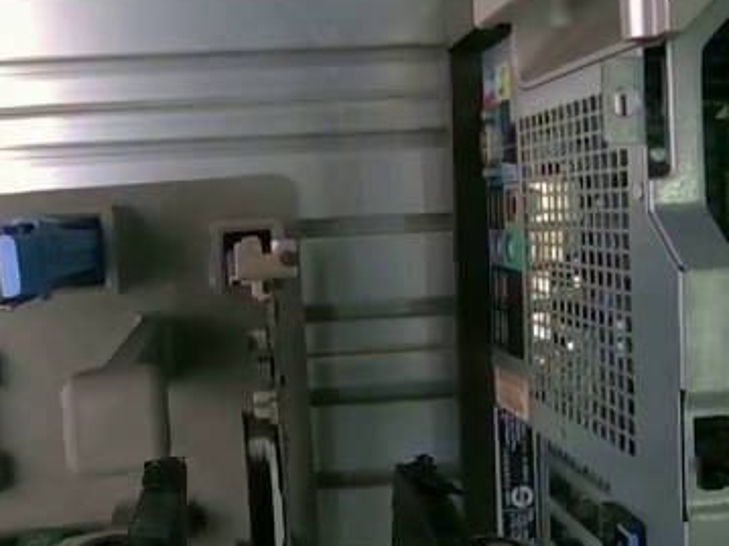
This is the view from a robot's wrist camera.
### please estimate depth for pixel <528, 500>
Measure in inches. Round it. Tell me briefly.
The camera sees pixel <528, 500> at a depth of 15 in.

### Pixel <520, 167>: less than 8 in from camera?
no

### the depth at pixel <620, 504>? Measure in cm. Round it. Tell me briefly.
From the lens, pixel <620, 504> is about 26 cm away.

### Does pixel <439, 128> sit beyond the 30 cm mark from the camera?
yes

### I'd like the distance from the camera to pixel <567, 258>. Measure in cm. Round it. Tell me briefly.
Pixel <567, 258> lies at roughly 29 cm from the camera.

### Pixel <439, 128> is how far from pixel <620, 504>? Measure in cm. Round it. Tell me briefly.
The 3D distance between pixel <620, 504> and pixel <439, 128> comes to 19 cm.

